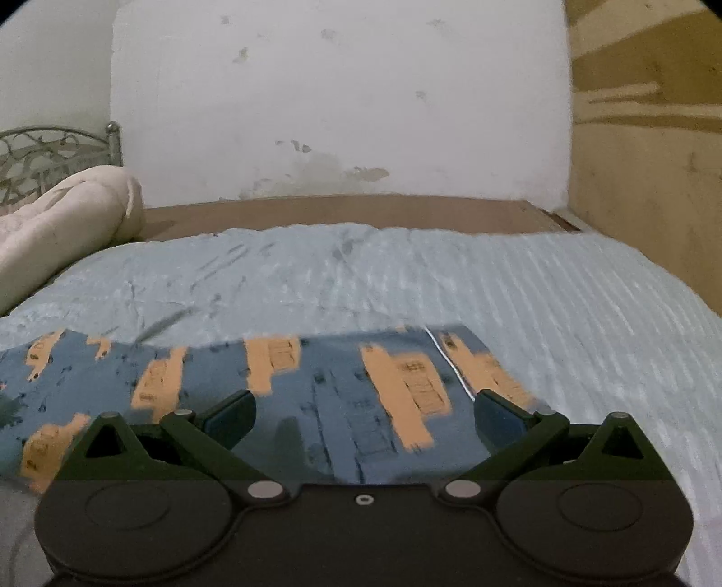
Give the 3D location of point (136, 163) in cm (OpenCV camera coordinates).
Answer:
(-128.6, -82.9, 144.5)

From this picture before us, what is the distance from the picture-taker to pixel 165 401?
19.7cm

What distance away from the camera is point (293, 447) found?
167mm

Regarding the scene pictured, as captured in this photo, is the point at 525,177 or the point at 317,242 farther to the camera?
the point at 525,177

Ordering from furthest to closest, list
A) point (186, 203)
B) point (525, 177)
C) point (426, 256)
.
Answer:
point (186, 203) > point (525, 177) > point (426, 256)

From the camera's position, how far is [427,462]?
154 mm

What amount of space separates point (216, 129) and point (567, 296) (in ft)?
5.135

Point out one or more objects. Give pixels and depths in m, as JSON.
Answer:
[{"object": "pale blue ribbed bedsheet", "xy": [564, 307], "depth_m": 0.293}]

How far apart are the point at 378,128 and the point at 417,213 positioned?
481 mm

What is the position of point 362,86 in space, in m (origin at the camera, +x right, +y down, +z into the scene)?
(-0.011, -0.872, 1.101)

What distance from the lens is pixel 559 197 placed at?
111.7 cm

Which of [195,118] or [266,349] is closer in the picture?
[266,349]

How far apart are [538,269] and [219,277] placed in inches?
15.86

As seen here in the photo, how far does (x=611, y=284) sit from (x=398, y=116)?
109.3cm

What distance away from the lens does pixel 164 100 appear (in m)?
1.248

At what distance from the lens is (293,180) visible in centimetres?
134.5

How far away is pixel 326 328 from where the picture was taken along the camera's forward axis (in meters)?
0.287

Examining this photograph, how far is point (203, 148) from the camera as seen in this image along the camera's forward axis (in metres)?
1.345
